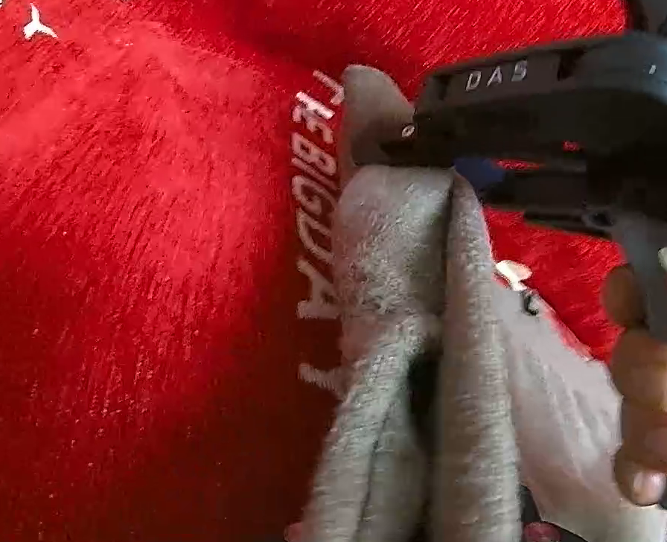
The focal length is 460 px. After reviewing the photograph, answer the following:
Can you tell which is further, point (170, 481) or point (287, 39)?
point (287, 39)

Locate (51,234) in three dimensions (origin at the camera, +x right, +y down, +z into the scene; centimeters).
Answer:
(-9.1, -1.4, 12.8)

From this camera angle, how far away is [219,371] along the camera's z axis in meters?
0.133

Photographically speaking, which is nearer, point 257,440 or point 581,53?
point 581,53

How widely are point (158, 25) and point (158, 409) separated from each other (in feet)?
0.917

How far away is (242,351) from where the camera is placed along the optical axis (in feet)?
0.472

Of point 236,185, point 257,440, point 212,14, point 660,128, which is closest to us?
point 660,128

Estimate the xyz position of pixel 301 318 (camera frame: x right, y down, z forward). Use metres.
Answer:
(-0.012, 0.018, 0.173)

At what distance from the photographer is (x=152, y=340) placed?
125 mm

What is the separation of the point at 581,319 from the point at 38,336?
1.641 ft

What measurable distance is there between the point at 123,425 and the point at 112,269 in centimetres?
5.1

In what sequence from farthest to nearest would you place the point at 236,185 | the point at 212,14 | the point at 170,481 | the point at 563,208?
the point at 212,14
the point at 236,185
the point at 563,208
the point at 170,481

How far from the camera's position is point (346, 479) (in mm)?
79

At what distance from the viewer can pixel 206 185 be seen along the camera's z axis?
191 mm

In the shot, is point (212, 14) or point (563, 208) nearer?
point (563, 208)

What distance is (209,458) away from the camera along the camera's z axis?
0.369ft

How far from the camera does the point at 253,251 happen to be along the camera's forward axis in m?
0.181

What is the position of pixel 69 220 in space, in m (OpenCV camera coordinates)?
(-0.089, -0.019, 0.136)

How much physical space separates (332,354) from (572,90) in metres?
0.122

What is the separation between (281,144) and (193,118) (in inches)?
2.30

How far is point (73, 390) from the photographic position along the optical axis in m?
0.101

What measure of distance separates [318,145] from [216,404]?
20.5cm

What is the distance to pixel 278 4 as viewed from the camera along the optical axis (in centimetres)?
27.2
